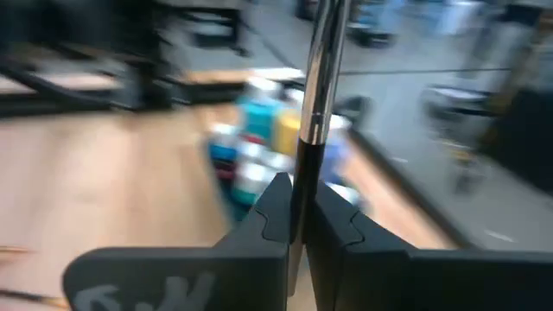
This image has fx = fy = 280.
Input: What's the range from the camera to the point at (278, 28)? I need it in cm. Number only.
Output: 428.2
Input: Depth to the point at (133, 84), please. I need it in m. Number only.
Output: 0.544
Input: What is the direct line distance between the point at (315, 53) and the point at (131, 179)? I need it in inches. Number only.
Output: 15.9
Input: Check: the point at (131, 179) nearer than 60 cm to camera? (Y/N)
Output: Y
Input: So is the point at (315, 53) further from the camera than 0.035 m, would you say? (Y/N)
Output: Y
